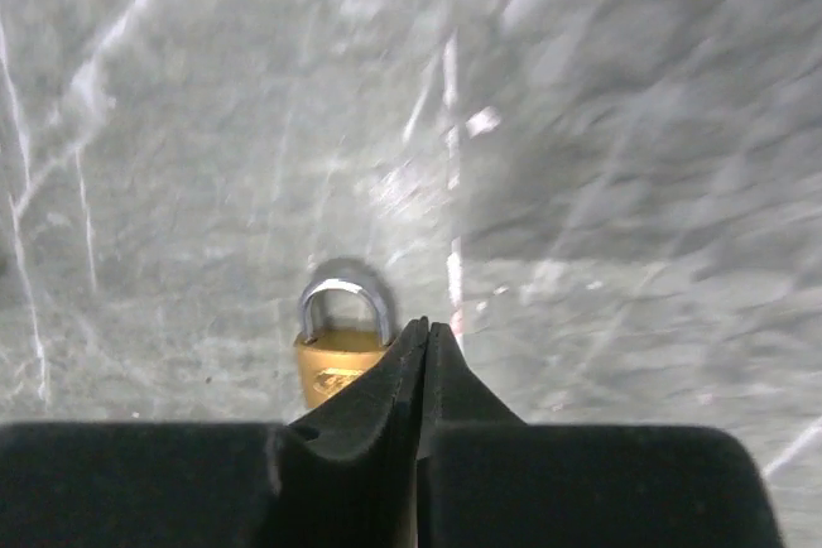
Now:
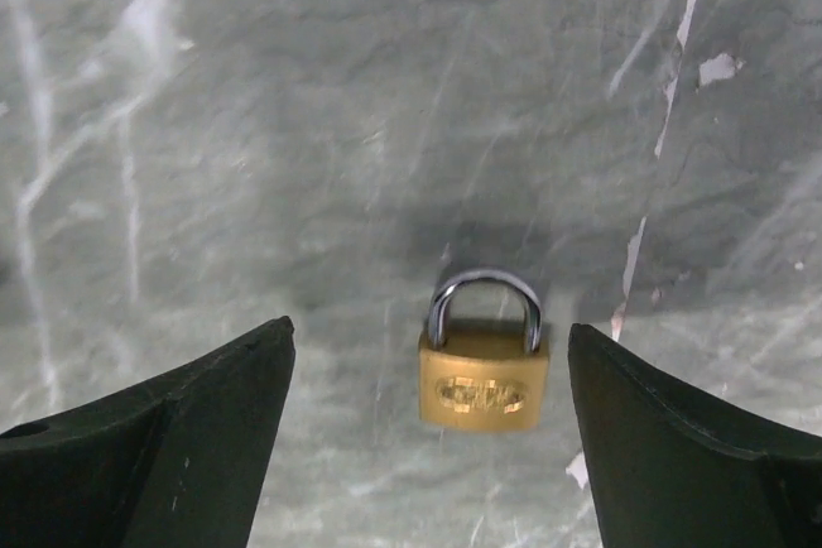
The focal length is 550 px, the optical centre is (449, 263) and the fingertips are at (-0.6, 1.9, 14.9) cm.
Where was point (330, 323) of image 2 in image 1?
[235, 317]
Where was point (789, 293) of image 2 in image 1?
[593, 309]
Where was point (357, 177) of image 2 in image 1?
[238, 200]
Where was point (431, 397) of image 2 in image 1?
[307, 384]
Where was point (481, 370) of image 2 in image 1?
[345, 361]
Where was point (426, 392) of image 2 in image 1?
[304, 377]
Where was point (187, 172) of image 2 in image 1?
[121, 193]
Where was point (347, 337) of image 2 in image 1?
[250, 329]
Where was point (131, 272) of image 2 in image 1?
[91, 268]
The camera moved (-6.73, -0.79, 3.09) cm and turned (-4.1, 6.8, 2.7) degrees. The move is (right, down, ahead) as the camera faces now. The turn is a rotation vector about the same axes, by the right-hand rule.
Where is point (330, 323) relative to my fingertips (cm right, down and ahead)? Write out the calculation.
Same point in image 1: (235, 317)
Lens distortion: small
Without the rotation = (235, 317) rotated by (4.1, -6.8, -2.7) degrees = (159, 291)
Shift in x = 159 - 330 = -171 px
Pixels from centre = 159 - 449 = -290 px
Depth = (focal length * move right - pixels from centre * move ahead) / shift = (550 * (-6.73) - (-290) * 3.09) / (-171) = (-3701.5 - (-896.1)) / (-171) = -2805.4 / (-171) = 16.4 cm
Right of the camera = (x - centre x) * depth / focal length = (330 - 449) * 16.4 / 550 = -3.5 cm
Down from the camera = (y - centre y) * depth / focal length = (323 - 263) * 16.4 / 550 = 1.8 cm
From the fingertips = (right, down, depth) - fingertips = (-3.5, 1.8, 16.4) - (-0.6, 1.9, 14.9) = (-2.9, -0.1, 1.5) cm
Between the fingers? maybe
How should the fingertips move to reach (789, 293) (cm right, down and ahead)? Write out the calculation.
Same point in image 1: (593, 309)
Lens distortion: small
Without the rotation = (593, 309) rotated by (4.1, -6.8, -2.7) degrees = (526, 264)
Shift in x = 526 - 789 = -263 px
Pixels from centre = 526 - 449 = 77 px
Depth = (focal length * move right - pixels from centre * move ahead) / shift = (550 * (-6.73) - 77 * 3.09) / (-263) = (-3701.5 - 237.93) / (-263) = -3939.43 / (-263) = 15.0 cm
Right of the camera = (x - centre x) * depth / focal length = (789 - 449) * 15.0 / 550 = 9.3 cm
Down from the camera = (y - centre y) * depth / focal length = (293 - 263) * 15.0 / 550 = 0.8 cm
From the fingertips = (right, down, depth) - fingertips = (9.3, 0.8, 15.0) - (-0.6, 1.9, 14.9) = (9.9, -1.1, 0.1) cm
Between the fingers? no
